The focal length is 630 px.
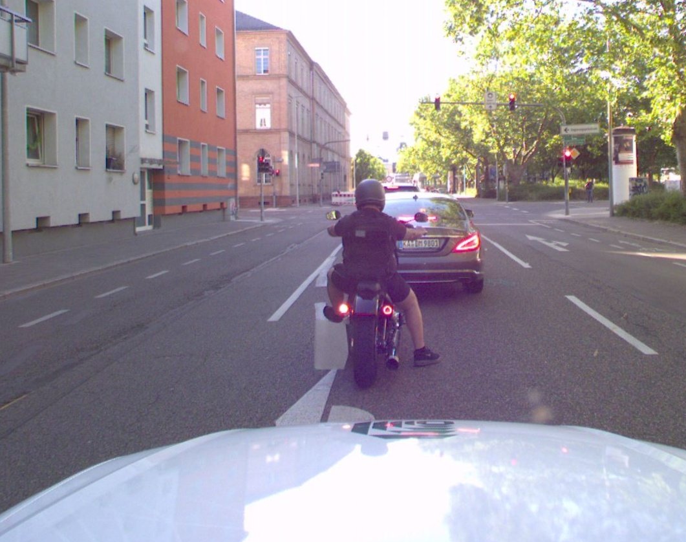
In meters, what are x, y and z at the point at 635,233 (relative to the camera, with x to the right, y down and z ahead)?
(8.73, -1.10, 18.00)

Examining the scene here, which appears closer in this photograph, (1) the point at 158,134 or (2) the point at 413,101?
(1) the point at 158,134

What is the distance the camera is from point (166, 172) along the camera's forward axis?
2278 centimetres

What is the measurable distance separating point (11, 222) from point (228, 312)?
837 cm

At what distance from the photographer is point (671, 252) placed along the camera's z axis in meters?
13.5

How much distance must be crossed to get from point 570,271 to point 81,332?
7623 millimetres

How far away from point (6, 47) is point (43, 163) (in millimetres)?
4321

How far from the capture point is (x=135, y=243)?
730 inches

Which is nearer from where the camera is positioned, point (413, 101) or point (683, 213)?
point (683, 213)

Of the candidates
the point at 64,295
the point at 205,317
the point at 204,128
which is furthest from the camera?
the point at 204,128

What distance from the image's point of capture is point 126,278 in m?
11.9

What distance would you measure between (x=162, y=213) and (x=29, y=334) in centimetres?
1581

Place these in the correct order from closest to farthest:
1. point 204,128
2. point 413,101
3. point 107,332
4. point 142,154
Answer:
point 107,332 < point 142,154 < point 204,128 < point 413,101

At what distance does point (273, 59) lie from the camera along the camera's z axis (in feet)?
156

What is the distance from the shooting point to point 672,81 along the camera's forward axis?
17.4 metres

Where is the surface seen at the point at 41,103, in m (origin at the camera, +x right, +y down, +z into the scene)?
(-7.06, -3.97, 15.05)

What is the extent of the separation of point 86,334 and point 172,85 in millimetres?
17647

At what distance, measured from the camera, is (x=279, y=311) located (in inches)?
318

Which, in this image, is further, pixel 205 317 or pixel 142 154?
pixel 142 154

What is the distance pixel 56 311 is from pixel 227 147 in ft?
73.4

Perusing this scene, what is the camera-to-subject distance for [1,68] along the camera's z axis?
12092 millimetres

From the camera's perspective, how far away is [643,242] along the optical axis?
16.2m

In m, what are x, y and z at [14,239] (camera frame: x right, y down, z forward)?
(-7.24, -0.78, 14.67)
